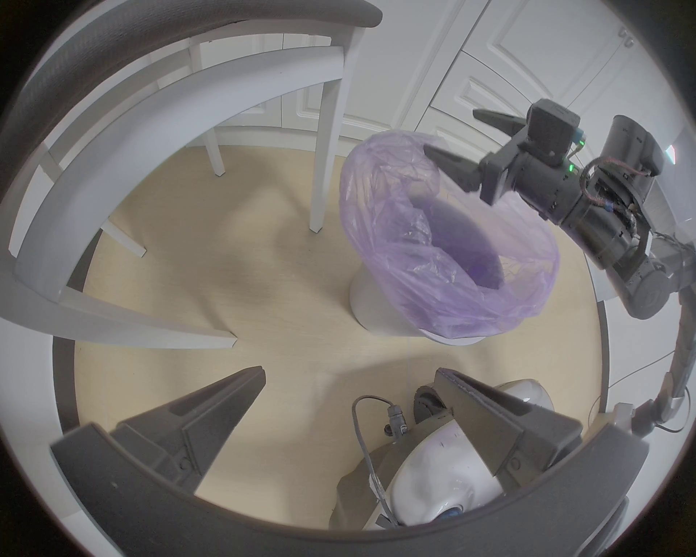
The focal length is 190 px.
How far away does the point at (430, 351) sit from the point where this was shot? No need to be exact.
~0.44 meters.
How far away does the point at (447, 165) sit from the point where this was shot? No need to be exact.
~0.15 meters.
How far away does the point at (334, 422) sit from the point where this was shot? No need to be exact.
~0.34 meters.
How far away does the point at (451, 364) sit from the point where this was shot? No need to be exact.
~0.44 meters.
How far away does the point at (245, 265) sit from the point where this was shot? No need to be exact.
~0.40 meters.
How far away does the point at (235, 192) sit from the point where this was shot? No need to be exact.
~0.46 meters.
